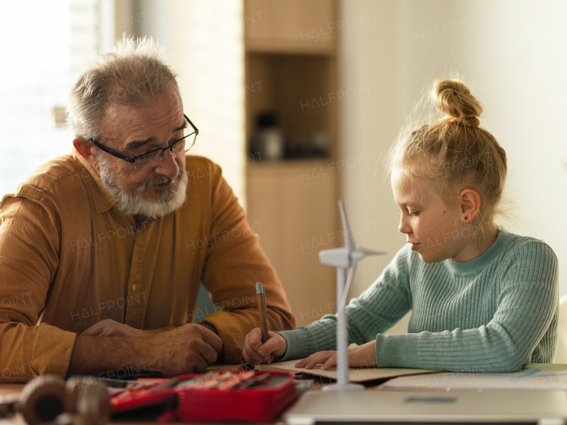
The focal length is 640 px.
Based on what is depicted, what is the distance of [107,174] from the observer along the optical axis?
1.51 metres

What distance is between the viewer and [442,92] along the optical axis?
1.30 m

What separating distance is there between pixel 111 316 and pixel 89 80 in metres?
0.56

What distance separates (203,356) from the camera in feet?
3.89

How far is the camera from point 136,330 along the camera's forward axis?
1.29 m

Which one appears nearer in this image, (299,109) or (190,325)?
(190,325)

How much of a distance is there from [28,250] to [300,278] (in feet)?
6.28

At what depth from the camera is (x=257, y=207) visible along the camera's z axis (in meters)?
3.04

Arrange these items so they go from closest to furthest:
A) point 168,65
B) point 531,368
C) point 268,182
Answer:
point 531,368 < point 168,65 < point 268,182

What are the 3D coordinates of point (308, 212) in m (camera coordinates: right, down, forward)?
(0.12, 0.00, 3.14)

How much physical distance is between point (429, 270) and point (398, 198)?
20cm

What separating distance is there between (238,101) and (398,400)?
2299 millimetres

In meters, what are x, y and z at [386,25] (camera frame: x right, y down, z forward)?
(0.52, -0.94, 3.16)

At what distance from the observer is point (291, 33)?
3060mm

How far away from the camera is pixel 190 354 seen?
1.14m

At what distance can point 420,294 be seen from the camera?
4.45ft

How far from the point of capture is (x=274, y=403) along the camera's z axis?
81cm

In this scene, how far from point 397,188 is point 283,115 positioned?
2199 millimetres

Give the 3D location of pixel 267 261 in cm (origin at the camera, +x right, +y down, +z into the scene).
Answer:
(-4, 12, 159)

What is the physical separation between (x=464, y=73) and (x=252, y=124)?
1.09 m

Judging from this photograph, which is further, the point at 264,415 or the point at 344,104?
the point at 344,104

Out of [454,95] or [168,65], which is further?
[168,65]

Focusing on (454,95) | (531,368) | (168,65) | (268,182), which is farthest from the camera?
(268,182)
